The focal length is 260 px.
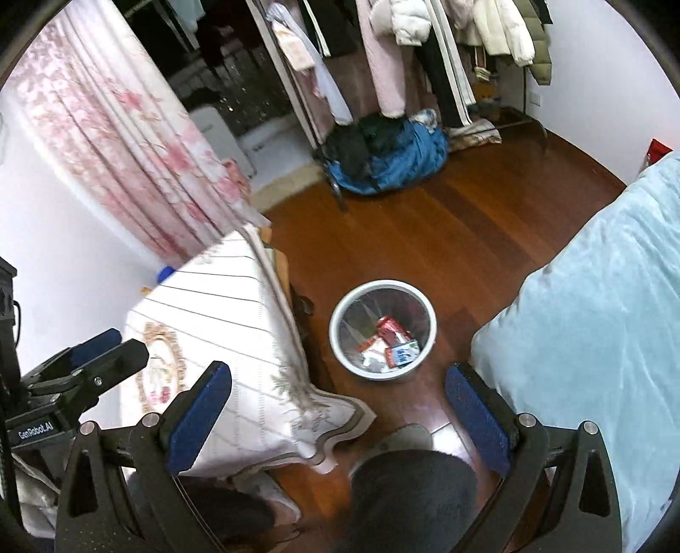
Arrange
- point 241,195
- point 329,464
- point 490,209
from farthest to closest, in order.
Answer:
point 241,195, point 490,209, point 329,464

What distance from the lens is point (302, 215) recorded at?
1329 mm

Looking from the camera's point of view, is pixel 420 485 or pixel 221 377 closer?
pixel 221 377

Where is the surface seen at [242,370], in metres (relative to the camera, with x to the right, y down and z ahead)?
(-0.179, 0.153, 0.448)

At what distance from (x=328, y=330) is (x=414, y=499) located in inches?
28.95

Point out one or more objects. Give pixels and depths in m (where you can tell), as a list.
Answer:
- light blue blanket [595, 319]
- small blue-and-white packet [404, 353]: 0.631 m
- white checked cloth [221, 323]: 0.526 m
- round grey waste bin [383, 330]: 0.707 m

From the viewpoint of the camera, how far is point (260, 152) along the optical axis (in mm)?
2061

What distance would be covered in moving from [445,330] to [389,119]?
36.62 inches

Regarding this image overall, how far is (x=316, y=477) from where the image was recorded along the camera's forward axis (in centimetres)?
66.4

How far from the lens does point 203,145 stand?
3.053ft

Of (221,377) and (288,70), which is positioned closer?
(221,377)

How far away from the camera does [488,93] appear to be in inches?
45.13

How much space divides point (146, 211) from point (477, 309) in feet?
4.60

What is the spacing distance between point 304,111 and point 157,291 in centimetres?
94.1

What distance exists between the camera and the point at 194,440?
71 millimetres

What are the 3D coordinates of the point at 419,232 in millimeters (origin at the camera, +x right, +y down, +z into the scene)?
(333, -228, 1028)

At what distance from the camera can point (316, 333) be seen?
942mm

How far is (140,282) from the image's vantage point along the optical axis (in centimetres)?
116.2
